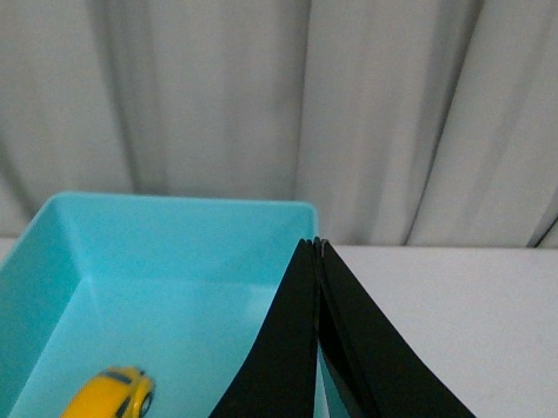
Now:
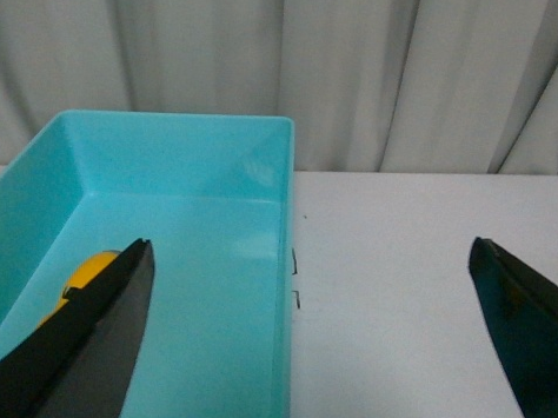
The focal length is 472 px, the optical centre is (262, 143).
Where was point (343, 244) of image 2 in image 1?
hidden
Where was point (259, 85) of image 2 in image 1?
[276, 159]
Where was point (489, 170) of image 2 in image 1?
[529, 243]
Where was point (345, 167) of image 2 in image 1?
[369, 240]
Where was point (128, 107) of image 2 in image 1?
[129, 182]
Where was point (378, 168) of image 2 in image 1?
[406, 242]
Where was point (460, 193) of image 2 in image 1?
[501, 274]
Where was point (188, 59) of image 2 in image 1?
[197, 133]
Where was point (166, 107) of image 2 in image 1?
[172, 183]
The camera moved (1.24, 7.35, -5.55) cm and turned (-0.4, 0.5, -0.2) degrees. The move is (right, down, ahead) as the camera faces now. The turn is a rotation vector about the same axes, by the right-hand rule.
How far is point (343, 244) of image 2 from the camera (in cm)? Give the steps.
In image 1: hidden, so can't triangulate
Estimated depth ≈ 46.3 cm
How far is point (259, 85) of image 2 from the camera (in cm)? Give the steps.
In image 1: (276, 159)
Lens distortion: small
Without the rotation = (276, 159) rotated by (0.4, -0.5, 0.2) degrees = (272, 156)
Parallax in y = 156 - 85 = 71 px
Pixels from centre = 156 - 143 = 13 px
Depth = (focal length × move down - pixels from centre × move ahead) / parallax = (472 × 7.35 - 13 × (-5.55)) / 71 = (3469.2 - (-72.15)) / 71 = 3541.35 / 71 = 49.9 cm
